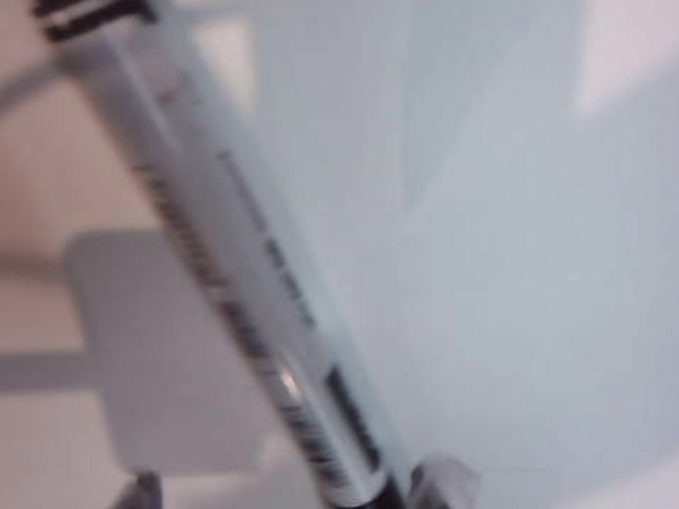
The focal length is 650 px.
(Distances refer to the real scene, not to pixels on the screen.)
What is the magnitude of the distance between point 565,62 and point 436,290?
1.97 inches

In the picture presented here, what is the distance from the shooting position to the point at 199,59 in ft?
0.346

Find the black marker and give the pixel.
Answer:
(225,265)

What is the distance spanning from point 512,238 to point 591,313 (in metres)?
0.027

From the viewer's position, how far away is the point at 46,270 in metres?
0.125

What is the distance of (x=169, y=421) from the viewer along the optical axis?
147mm

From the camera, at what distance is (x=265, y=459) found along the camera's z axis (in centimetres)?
15.5

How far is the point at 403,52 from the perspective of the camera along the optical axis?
106 mm

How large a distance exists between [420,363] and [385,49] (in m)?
0.069

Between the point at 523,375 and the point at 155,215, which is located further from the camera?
the point at 523,375

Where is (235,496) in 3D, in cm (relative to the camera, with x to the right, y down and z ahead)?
(-2.5, 5.8, 16.1)

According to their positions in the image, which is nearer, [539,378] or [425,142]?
[425,142]

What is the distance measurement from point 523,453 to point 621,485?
1.14 inches

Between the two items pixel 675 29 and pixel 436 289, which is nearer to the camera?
pixel 675 29

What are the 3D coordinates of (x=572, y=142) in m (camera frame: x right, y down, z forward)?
(0.042, -0.020, 0.116)

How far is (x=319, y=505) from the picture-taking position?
0.165 metres

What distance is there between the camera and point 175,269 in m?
0.126

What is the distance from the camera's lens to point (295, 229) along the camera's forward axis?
12.3 centimetres
